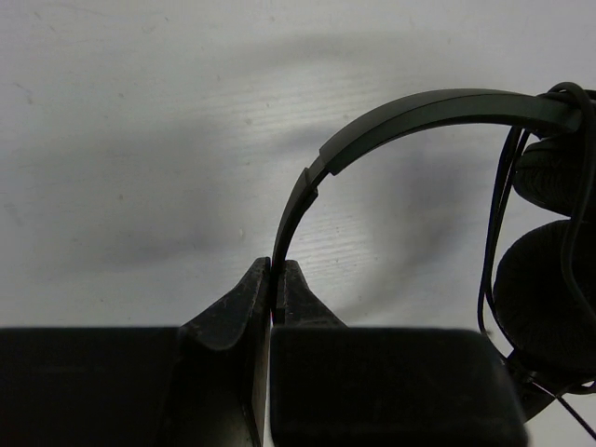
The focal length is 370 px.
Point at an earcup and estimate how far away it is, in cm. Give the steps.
Location: (549, 167)
Edge pixels: (516, 164), (579, 176)
Span in the image = sqrt((579 - 516)^2 + (176 - 164)^2) = 64 px
Physical span ≈ 2.2 cm
Depth = focal length * physical span / span in the image = 370 * 2.2 / 64 = 12.7 cm
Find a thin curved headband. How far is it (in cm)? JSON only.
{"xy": [547, 116], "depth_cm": 10.8}
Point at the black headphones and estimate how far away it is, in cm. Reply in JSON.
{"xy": [541, 300], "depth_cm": 16.7}
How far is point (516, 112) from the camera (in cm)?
10.6
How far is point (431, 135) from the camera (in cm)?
22.7
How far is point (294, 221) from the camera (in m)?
0.122
